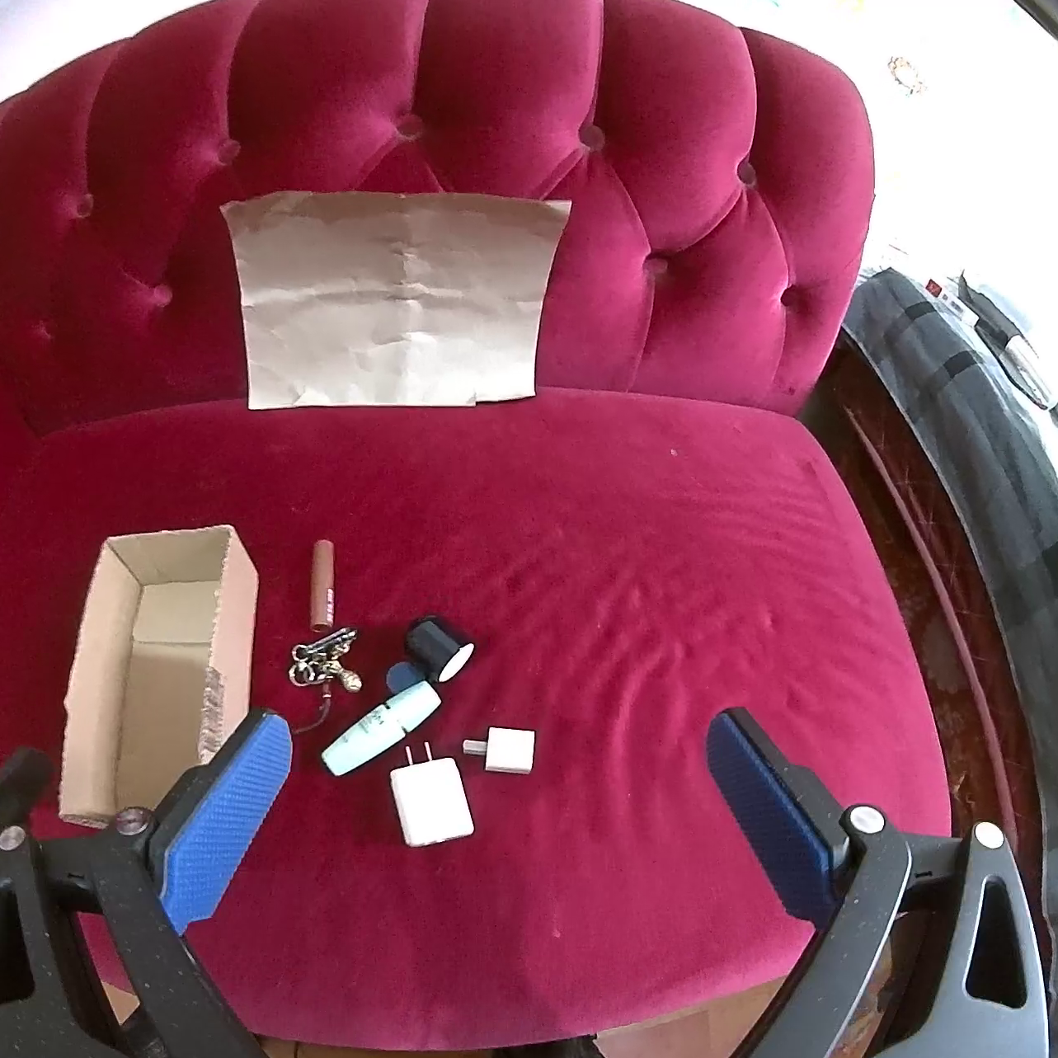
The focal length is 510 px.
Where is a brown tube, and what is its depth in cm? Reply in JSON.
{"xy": [324, 594], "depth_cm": 35.9}
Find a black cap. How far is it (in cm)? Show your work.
Location: (438, 647)
Endpoints: (418, 671), (452, 628)
Apparent span = √((452 - 418)² + (671 - 628)²) = 55 px
Real span ≈ 3.7 cm
Distance = focal length · real span / apparent span = 510 · 3.7 / 55 = 34.3 cm
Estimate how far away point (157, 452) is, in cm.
43.6
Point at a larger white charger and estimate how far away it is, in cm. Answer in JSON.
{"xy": [431, 804], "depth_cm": 28.5}
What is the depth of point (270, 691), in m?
0.33
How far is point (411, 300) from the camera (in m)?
0.44
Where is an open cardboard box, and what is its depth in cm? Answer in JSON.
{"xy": [157, 670], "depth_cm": 31.7}
